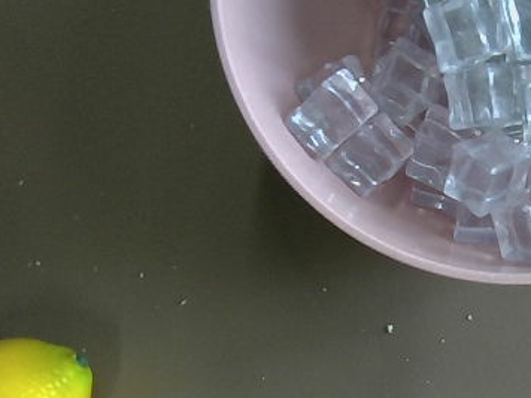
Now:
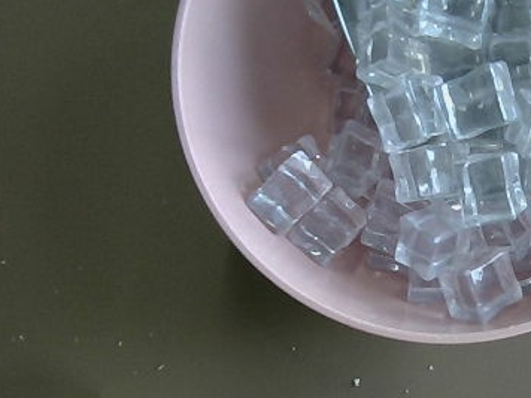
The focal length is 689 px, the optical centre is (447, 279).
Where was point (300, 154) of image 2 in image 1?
[344, 72]
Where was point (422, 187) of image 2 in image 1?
[480, 111]
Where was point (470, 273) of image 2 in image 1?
[528, 209]
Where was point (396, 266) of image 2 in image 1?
[440, 203]
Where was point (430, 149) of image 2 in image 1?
[490, 70]
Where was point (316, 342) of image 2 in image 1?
[349, 283]
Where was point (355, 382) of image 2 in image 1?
[388, 328]
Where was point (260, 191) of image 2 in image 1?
[299, 111]
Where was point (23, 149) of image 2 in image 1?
[44, 63]
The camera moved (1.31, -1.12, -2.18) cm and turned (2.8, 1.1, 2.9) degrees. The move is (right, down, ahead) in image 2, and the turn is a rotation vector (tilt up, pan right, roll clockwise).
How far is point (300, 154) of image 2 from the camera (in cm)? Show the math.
Match in image 1: (344, 72)
Lens distortion: small
With the camera's turn undone = (344, 72) rotated by (-2.8, -1.1, -2.9) degrees = (322, 113)
Disparity in y = 113 - 154 = -41 px
Pixels from centre = 113 - 279 = -166 px
Depth = (focal length * move down - pixels from centre * move ahead) / disparity = (689 * (-1.12) - (-166) * (-2.18)) / (-41) = (-771.68 - 361.88) / (-41) = -1133.56 / (-41) = 27.6 cm
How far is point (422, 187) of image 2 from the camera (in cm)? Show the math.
Match in image 1: (480, 111)
Lens distortion: small
With the camera's turn undone = (480, 111) rotated by (-2.8, -1.1, -2.9) degrees = (459, 145)
Disparity in y = 145 - 187 = -42 px
Pixels from centre = 145 - 279 = -134 px
Depth = (focal length * move down - pixels from centre * move ahead) / disparity = (689 * (-1.12) - (-134) * (-2.18)) / (-42) = (-771.68 - 292.12) / (-42) = -1063.8 / (-42) = 25.3 cm
